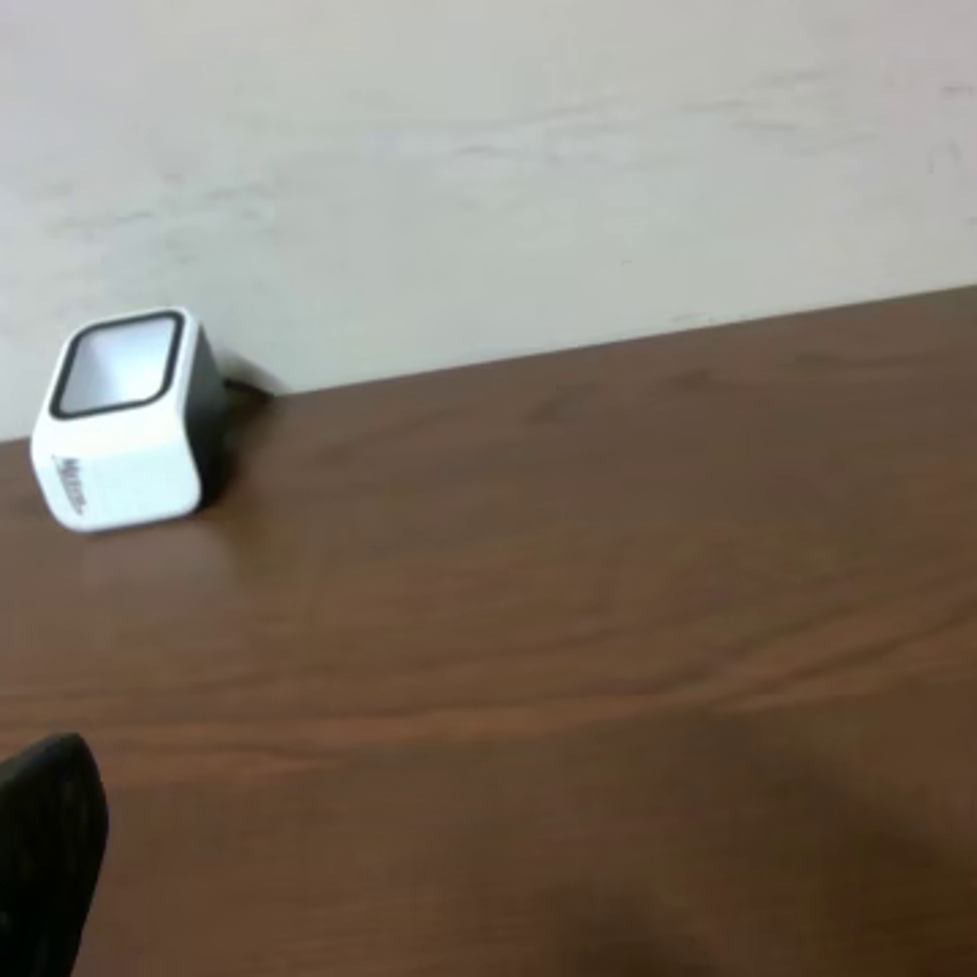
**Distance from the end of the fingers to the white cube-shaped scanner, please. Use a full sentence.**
Right now, the white cube-shaped scanner is 431 mm from the gripper tips.

